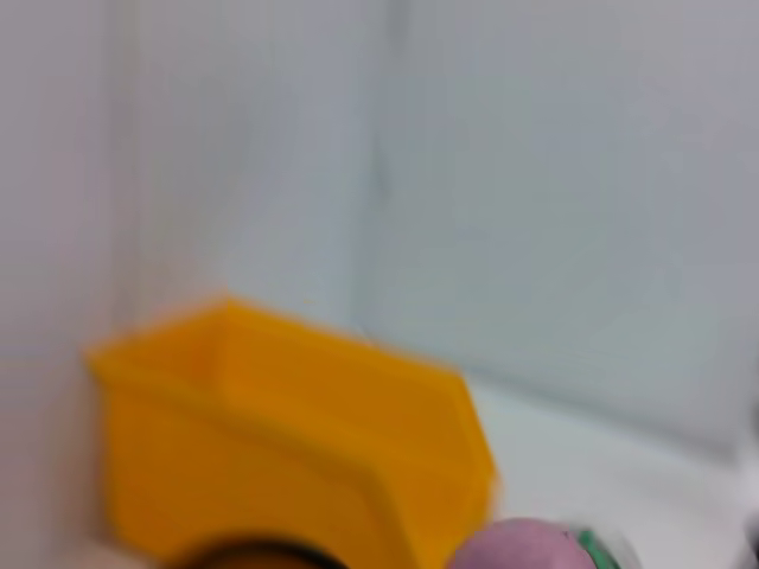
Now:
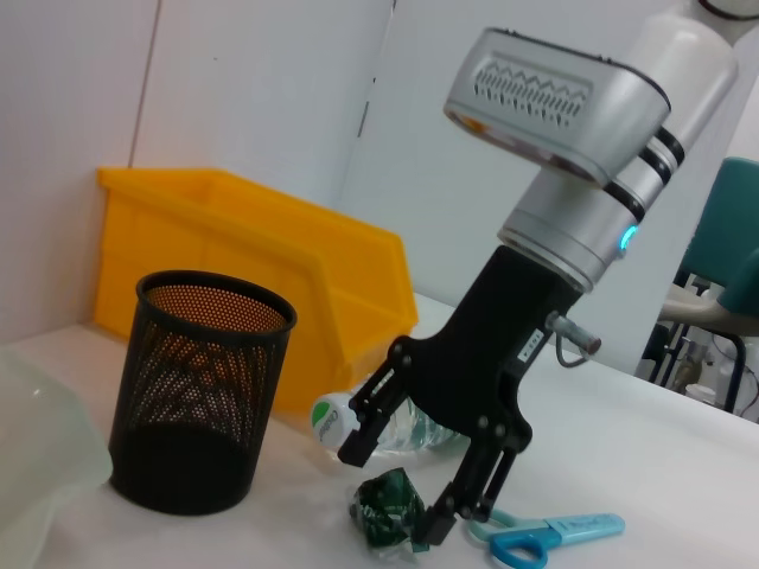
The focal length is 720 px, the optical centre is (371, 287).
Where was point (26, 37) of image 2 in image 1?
out of view
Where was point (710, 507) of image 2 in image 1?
out of view
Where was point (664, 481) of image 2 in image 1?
out of view
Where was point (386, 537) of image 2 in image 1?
out of view
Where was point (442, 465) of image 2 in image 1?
out of view
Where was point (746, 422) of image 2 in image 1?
out of view
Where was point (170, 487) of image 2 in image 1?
out of view
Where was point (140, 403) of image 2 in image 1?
out of view
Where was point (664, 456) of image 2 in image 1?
out of view
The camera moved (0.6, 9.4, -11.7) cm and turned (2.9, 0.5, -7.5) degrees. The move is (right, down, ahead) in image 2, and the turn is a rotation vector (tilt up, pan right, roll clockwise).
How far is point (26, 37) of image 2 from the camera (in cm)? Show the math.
Match in image 1: out of view, so can't triangulate
Estimated depth: about 41.0 cm
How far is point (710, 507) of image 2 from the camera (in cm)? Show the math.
Match in image 1: out of view, so can't triangulate
Estimated depth: about 54.3 cm
